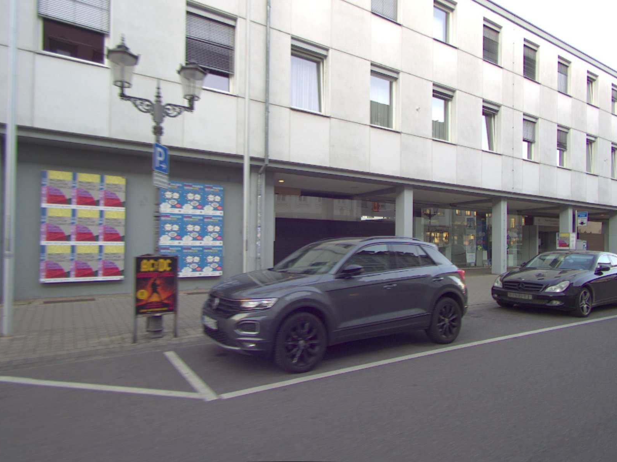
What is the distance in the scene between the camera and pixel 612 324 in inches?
283

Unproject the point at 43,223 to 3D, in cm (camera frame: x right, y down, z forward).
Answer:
(-614, -17, 855)

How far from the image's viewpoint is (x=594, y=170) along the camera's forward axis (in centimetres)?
2271

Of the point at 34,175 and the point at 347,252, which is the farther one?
the point at 34,175

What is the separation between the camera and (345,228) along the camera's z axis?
16.6 metres

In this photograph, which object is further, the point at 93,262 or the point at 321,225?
the point at 321,225

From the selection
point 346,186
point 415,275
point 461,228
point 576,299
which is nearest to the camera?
point 415,275

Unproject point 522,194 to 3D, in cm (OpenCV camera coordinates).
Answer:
(1031, -169, 1875)

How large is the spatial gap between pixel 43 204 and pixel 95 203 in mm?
1074

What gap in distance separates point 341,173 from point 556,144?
578 inches

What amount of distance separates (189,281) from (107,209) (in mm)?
2801

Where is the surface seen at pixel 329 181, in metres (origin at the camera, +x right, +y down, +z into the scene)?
(0.79, -1.78, 14.37)

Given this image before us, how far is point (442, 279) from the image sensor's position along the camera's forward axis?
18.7ft

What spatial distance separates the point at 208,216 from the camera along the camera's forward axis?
35.3 ft

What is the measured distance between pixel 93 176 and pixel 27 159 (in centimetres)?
140

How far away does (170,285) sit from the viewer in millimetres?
5875

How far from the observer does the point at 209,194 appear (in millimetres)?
10755

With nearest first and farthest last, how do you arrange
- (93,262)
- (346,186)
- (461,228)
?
1. (93,262)
2. (346,186)
3. (461,228)

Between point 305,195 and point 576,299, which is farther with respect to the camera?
point 305,195

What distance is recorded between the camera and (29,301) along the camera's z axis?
7888mm

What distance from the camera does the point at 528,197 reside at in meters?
19.8

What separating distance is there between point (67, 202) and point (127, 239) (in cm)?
159

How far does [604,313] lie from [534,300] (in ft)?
4.96
